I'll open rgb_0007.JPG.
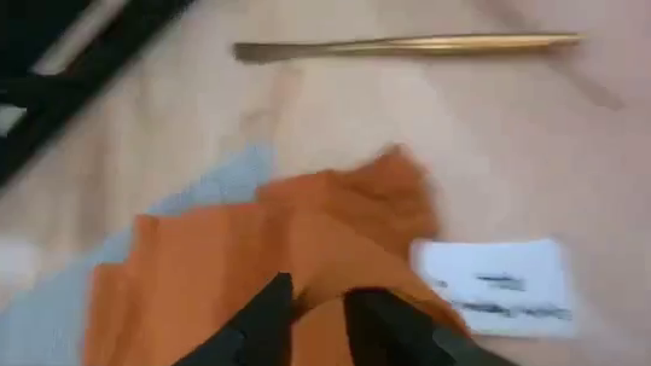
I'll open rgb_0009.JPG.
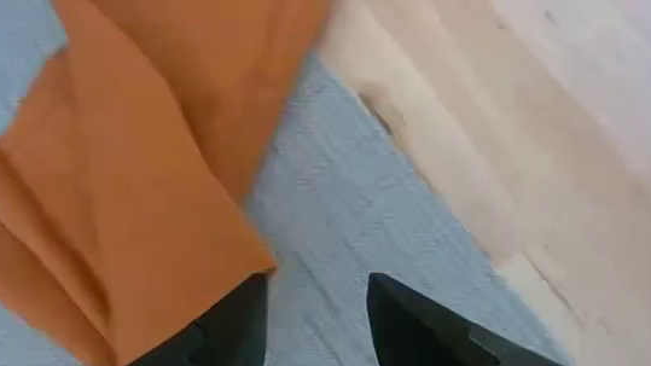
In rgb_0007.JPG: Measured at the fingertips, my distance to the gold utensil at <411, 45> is 15 cm.
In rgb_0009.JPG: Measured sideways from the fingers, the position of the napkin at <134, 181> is 7 cm to the left.
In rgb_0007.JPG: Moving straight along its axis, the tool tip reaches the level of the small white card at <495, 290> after 3 cm.
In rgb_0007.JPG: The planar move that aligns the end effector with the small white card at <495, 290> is 7 cm to the right and 2 cm down.
